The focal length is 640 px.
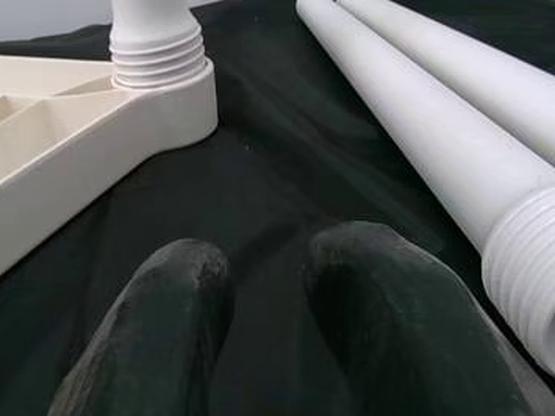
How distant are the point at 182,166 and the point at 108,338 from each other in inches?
8.15

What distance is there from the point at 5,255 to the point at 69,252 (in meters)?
0.02

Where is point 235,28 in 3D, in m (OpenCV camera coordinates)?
(-0.030, -0.125, 0.434)

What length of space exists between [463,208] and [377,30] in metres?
0.17

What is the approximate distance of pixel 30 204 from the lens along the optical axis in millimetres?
222

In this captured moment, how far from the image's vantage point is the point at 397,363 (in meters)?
0.07

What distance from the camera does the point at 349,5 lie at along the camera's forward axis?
388 mm

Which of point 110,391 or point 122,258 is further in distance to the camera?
point 122,258

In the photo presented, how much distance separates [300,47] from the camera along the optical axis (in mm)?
388

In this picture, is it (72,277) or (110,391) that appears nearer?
(110,391)

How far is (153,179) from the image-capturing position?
0.26m

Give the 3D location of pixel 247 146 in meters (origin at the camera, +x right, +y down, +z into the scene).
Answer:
(-0.014, -0.028, 0.284)

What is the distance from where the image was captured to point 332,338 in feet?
0.31

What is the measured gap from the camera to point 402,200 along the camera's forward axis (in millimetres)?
234

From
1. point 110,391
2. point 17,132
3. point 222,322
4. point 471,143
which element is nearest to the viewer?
point 110,391

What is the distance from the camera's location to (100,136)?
24.9 cm

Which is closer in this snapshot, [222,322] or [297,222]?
[222,322]

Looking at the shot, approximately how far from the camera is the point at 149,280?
77 millimetres

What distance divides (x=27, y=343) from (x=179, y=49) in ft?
0.47

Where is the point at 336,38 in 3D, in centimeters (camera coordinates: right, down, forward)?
(2.9, -8.6, 32.0)

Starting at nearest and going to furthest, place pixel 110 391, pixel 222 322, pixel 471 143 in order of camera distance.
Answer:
pixel 110 391
pixel 222 322
pixel 471 143

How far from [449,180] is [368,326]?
5.14 inches

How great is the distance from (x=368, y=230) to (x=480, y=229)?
99 mm
